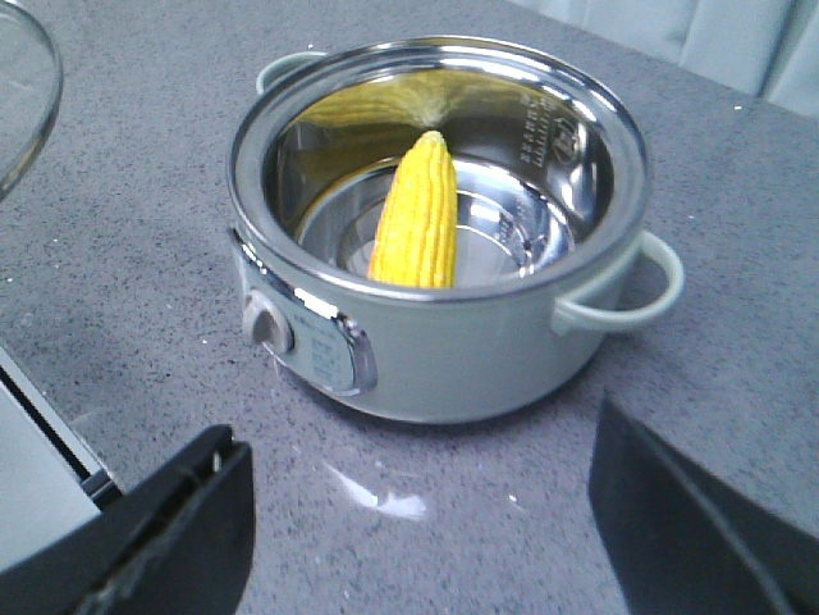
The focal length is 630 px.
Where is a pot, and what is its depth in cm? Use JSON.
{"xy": [547, 147], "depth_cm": 42.6}
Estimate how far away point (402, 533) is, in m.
0.353
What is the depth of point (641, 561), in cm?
9.5
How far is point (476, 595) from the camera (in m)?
0.332
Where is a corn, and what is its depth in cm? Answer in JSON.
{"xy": [413, 250], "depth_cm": 36.2}
